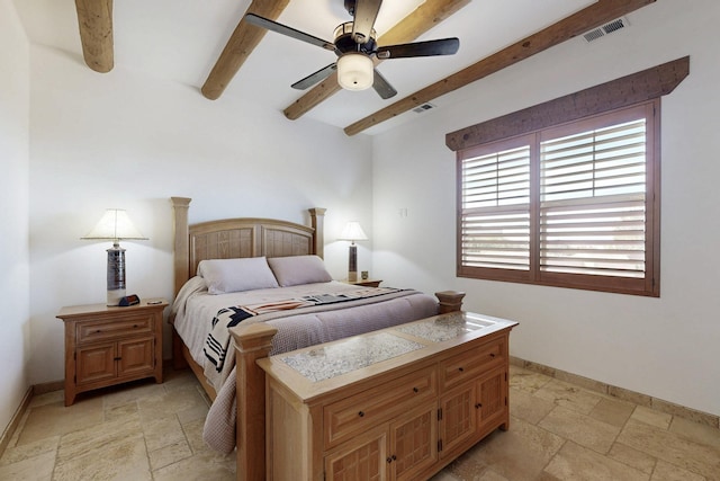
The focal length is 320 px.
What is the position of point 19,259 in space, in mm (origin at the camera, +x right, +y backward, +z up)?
(-2578, -2398, -145)

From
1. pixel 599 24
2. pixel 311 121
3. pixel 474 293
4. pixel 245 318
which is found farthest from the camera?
pixel 311 121

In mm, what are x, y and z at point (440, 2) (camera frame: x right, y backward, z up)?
(541, -2131, 1598)

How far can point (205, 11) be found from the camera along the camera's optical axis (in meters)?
2.32

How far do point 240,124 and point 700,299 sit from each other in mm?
4503

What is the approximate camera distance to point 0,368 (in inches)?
77.8

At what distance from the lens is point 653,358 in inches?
96.4

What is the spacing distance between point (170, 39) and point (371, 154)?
3006 millimetres

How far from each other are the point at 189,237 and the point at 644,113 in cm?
423

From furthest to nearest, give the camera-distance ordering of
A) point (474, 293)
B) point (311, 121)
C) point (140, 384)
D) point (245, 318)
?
point (311, 121) → point (474, 293) → point (140, 384) → point (245, 318)

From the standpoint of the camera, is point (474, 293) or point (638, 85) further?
point (474, 293)

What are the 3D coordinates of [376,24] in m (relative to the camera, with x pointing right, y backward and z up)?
(0.13, -2.46, 1.68)

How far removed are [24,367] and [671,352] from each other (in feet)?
16.3

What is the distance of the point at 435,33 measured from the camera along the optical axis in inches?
100

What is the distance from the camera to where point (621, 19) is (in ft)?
7.89

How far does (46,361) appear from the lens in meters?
2.70

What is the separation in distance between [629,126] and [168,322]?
455 cm

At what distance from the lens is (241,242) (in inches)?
145

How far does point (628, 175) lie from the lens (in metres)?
2.57

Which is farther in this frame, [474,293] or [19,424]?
[474,293]

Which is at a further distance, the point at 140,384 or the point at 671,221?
the point at 140,384

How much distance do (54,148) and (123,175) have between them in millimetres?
508

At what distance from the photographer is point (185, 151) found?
3395 mm
